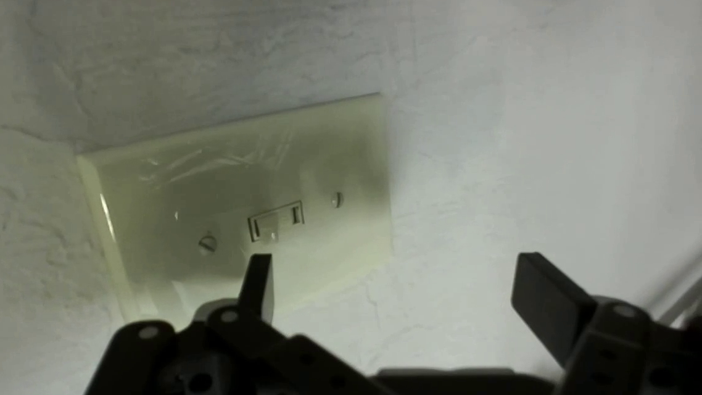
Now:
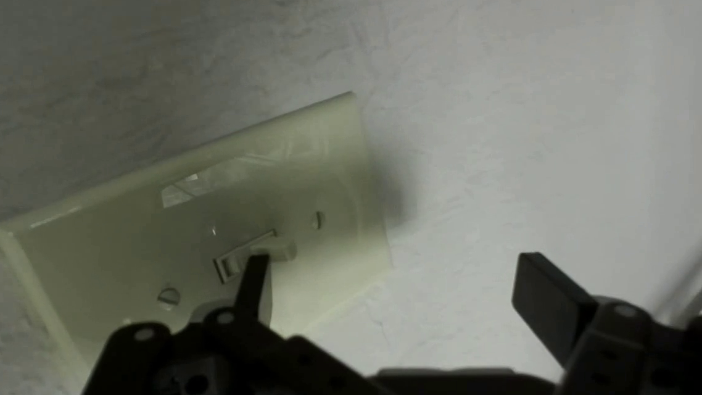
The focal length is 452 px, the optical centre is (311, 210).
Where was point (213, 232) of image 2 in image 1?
[251, 194]
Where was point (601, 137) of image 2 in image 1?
[581, 171]
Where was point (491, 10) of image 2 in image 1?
[502, 42]
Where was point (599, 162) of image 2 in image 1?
[578, 192]
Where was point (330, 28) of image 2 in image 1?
[370, 35]
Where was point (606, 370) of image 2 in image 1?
on the gripper
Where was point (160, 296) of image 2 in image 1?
[201, 241]
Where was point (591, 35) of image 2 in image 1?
[582, 78]
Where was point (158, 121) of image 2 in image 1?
[221, 90]
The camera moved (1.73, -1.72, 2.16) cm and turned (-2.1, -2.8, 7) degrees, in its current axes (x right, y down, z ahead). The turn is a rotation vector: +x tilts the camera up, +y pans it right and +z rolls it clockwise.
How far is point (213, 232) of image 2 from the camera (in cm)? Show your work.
In image 1: (251, 194)
Lens distortion: small
Corrected for the turn = (251, 194) rotated by (2.1, 2.8, -7) degrees = (271, 184)
Parallax in x = 271 - 213 = 58 px
Pixels from centre = 271 - 311 = -40 px
Depth = (focal length * move right - pixels from centre * move ahead) / parallax = (452 * 1.73 - (-40) * 2.16) / 58 = (781.96 - (-86.4)) / 58 = 868.36 / 58 = 15.0 cm
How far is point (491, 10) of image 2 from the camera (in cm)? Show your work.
In image 1: (502, 42)
Lens distortion: small
Corrected for the turn = (502, 42) rotated by (2.1, 2.8, -7) degrees = (508, -5)
Parallax in x = 508 - 491 = 17 px
Pixels from centre = 508 - 311 = 197 px
Depth = (focal length * move right - pixels from centre * move ahead) / parallax = (452 * 1.73 - 197 * 2.16) / 17 = (781.96 - 425.52) / 17 = 356.44 / 17 = 21.0 cm
